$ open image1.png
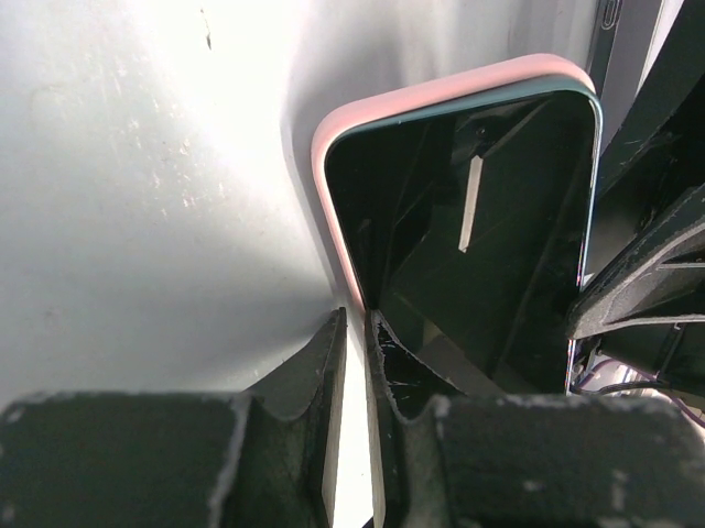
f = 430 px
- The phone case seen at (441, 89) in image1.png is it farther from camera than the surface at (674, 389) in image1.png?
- No
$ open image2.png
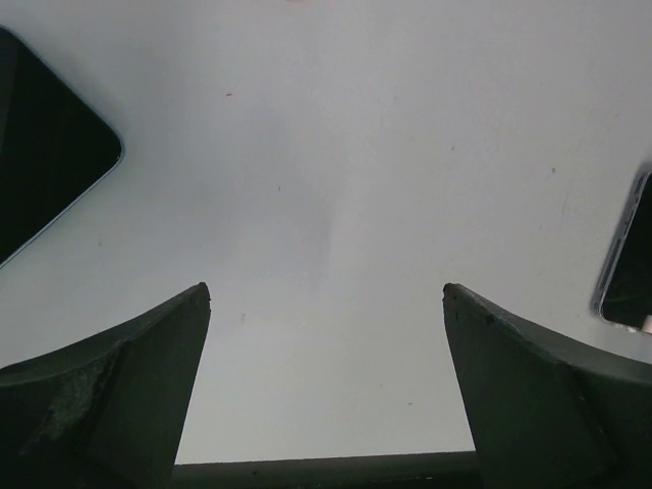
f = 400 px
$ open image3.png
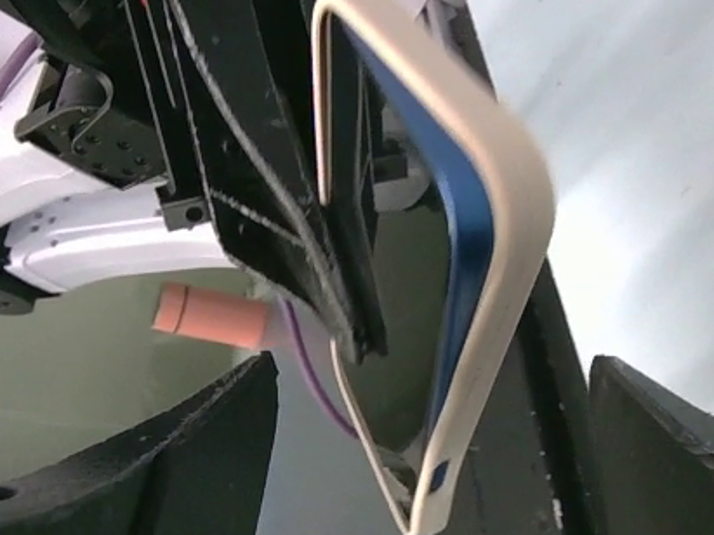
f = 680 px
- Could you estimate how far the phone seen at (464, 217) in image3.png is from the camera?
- 108 millimetres
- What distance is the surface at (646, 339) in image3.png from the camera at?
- 311 millimetres
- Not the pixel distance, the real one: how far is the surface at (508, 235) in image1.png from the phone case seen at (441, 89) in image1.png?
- 51 millimetres
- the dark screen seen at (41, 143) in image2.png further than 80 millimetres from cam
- Yes
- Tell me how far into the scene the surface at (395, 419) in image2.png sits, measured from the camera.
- 300 millimetres
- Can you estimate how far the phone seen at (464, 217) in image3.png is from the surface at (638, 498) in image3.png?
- 54 millimetres
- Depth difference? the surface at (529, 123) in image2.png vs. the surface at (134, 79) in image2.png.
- 107 millimetres
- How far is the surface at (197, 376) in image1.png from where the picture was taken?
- 119 millimetres
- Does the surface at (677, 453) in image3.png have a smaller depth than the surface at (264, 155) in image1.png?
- Yes
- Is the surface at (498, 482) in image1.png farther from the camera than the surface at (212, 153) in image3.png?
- No
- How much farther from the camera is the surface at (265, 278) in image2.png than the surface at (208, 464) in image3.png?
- 129 millimetres
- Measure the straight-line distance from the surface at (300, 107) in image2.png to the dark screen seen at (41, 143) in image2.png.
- 125 millimetres
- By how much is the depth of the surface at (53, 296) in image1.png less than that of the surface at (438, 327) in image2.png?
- 211 millimetres
